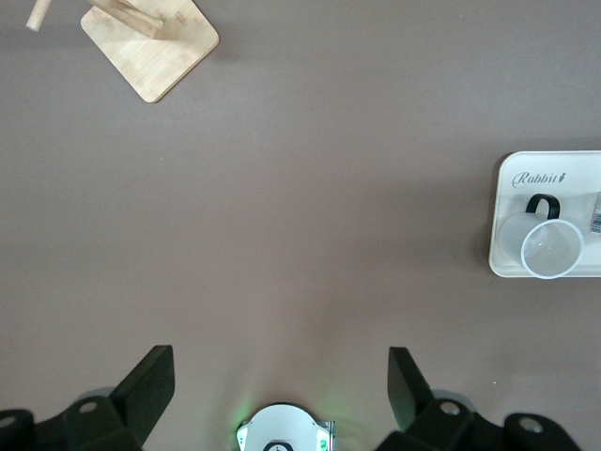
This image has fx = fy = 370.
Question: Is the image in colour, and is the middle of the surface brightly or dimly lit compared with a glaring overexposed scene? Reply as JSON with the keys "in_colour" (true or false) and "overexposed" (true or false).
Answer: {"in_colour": true, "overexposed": false}

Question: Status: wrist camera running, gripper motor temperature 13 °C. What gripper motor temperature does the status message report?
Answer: The reported gripper motor temperature is 13 °C.

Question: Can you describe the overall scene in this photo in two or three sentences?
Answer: The photo looks down on a plain grey-brown surface with a wooden object at the top left and a white tray holding a white cup at the right edge. Along the bottom are two black gripper parts, with a white rounded device showing greenish lights between them.

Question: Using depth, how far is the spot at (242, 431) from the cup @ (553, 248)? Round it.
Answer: It's about 67 centimeters.

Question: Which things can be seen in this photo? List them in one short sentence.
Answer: A wooden object with a square base, a white tray, a white cup with a black handle, two black gripper parts and a white rounded device are in view.

